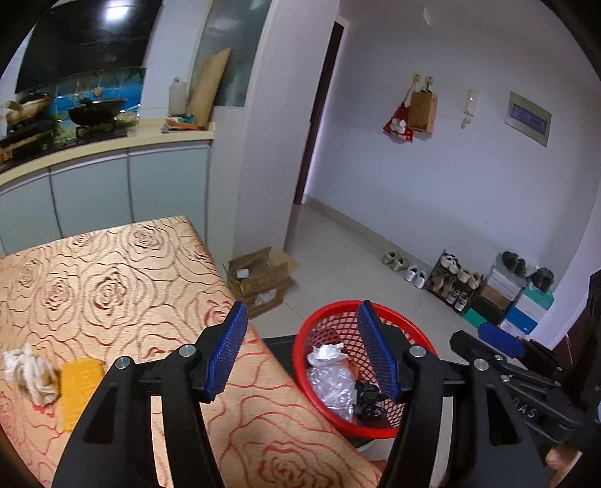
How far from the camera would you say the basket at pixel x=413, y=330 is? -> Depth: 30.4 cm.
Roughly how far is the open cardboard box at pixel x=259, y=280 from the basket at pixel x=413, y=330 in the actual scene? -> They're about 76.8 cm apart.
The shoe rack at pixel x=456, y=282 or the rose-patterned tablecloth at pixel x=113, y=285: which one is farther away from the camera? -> Farther: the shoe rack
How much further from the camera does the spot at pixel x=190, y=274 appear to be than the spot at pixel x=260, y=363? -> Just about 8.4 cm.
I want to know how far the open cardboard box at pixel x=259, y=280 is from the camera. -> I'd estimate 99.0 cm.
